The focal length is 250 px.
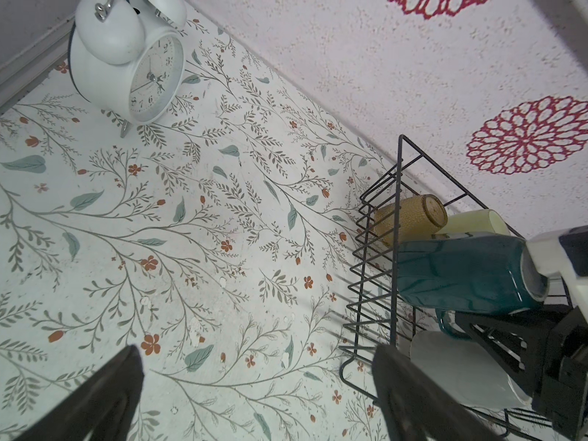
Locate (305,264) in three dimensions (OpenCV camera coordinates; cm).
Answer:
(1.4, 5.7, 35.0)

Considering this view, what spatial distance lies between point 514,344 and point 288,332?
0.216 metres

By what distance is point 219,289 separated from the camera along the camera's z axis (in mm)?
276

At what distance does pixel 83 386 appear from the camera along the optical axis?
0.070 m

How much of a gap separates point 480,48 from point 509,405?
0.445m

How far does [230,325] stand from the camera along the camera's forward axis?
0.272 meters

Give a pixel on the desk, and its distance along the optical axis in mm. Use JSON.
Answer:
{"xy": [158, 248], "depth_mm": 254}

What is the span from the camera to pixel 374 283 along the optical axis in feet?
1.324

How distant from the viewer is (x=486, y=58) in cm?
41.3

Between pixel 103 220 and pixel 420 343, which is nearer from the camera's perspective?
pixel 103 220

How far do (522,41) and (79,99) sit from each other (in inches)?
23.27

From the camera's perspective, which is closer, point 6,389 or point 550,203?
point 6,389

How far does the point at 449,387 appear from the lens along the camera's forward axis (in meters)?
0.346

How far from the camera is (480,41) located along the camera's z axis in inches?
15.60

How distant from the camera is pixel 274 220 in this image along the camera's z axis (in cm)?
34.5

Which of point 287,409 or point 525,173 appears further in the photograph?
point 525,173

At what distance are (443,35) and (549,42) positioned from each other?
13.3cm

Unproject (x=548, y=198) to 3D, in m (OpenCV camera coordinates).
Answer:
(0.537, -0.045, 0.597)

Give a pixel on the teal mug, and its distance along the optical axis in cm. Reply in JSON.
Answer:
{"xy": [464, 275], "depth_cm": 27.3}
